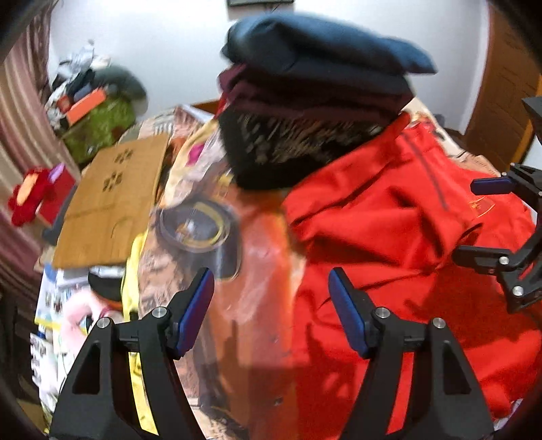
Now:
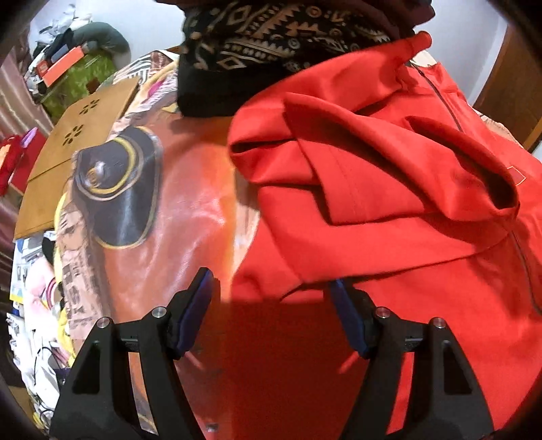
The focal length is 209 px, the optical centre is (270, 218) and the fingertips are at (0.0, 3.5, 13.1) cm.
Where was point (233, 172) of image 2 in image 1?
[287, 232]
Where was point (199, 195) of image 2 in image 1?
[266, 247]
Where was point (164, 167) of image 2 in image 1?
[242, 229]
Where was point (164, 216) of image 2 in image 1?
[246, 262]
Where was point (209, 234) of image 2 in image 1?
[276, 272]
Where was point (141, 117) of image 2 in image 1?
[204, 185]
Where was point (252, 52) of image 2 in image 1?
[293, 151]
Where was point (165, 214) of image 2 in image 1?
[246, 261]
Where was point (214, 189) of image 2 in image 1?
[276, 244]
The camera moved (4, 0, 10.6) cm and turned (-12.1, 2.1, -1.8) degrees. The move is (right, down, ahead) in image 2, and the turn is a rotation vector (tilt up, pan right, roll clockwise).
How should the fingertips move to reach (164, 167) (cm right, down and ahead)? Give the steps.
Match in image 1: (242, 229)
Lens distortion: too large to triangulate
Depth ≈ 14.6 cm
Right of the camera ≈ -8.4 cm
Down from the camera ≈ -4.1 cm
From the fingertips = (right, down, depth) - fingertips = (-8.4, -4.1, 14.6) - (0.0, 3.5, 13.1) = (-8.4, -7.6, 1.5) cm
Between the fingers? no
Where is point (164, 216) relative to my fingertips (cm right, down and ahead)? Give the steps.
Match in image 1: (246, 262)
Lens distortion: too large to triangulate
Depth ≈ 13.7 cm
Right of the camera ≈ -7.7 cm
Down from the camera ≈ -0.2 cm
From the fingertips = (right, down, depth) - fingertips = (-7.7, -0.2, 13.7) - (0.0, 3.5, 13.1) = (-7.7, -3.7, 0.6) cm
Between the fingers? no
